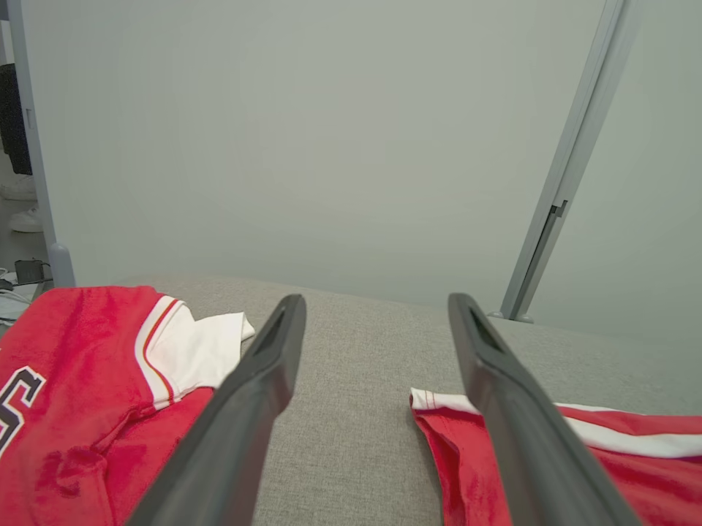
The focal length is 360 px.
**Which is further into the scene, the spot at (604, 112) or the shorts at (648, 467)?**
the spot at (604, 112)

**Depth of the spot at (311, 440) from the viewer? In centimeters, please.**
25.1 cm

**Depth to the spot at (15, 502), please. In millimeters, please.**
178 mm

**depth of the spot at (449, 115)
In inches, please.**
24.4 in

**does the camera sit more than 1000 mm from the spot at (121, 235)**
no

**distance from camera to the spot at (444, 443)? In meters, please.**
0.234 m

